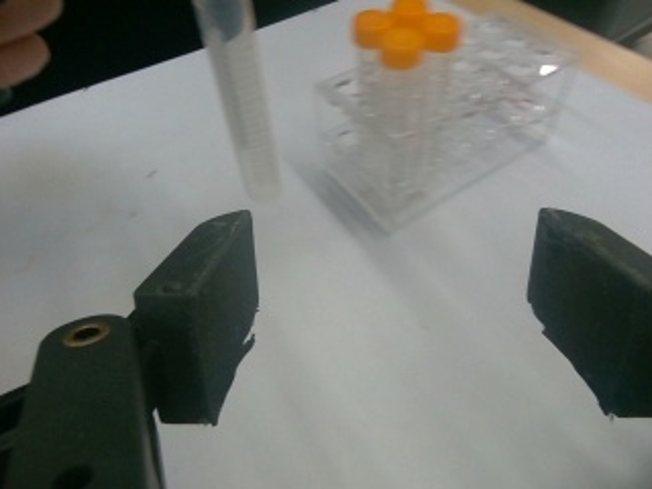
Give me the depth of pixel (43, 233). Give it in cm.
31.7
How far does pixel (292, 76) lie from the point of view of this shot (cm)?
41.4
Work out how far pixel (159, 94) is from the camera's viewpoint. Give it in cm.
41.0
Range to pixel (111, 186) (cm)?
34.0
